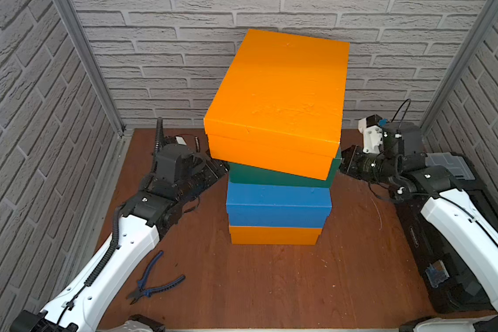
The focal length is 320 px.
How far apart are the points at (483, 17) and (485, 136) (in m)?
0.337
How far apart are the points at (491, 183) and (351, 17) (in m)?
0.624
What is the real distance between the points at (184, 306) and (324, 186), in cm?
47.8
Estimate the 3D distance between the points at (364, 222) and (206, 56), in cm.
72.9
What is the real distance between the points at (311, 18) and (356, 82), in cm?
30.1
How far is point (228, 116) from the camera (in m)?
0.592
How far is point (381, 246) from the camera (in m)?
0.933
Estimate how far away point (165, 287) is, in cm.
84.5
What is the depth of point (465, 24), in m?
0.961
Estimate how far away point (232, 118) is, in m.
0.584
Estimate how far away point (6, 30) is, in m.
0.690
